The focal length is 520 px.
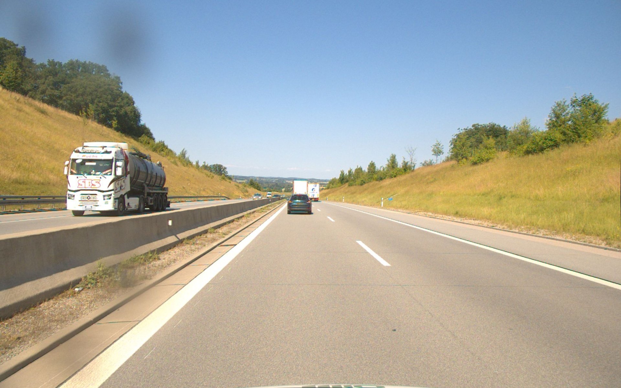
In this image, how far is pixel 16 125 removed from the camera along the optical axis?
60.5m

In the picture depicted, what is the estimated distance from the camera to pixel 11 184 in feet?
122

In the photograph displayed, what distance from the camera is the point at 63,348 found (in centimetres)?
532

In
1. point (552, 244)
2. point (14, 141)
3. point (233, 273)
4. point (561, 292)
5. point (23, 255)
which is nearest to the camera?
point (23, 255)

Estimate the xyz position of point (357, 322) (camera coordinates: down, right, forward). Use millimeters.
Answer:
(1509, 501, 6297)

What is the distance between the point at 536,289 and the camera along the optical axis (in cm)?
861

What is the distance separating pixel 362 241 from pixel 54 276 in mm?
10830

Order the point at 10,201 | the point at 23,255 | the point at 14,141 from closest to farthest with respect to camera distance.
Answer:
the point at 23,255, the point at 10,201, the point at 14,141

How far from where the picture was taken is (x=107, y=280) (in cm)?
838

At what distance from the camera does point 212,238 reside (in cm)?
1679

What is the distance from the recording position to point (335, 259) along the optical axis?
12070mm

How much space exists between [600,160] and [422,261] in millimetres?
23501

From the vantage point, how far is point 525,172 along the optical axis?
39436 mm

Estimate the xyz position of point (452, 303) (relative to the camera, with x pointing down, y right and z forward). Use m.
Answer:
(1.53, 1.94, 7.42)

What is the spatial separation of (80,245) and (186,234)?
720 centimetres

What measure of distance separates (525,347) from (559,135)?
4202cm

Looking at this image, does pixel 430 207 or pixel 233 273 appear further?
pixel 430 207

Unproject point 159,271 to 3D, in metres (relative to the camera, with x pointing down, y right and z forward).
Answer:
(1.46, -2.97, 9.94)

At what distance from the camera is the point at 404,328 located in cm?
599

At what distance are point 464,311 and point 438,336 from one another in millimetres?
1437

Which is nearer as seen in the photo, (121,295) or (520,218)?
(121,295)

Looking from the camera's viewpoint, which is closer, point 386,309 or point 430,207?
point 386,309

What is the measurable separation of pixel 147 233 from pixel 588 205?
20.0m
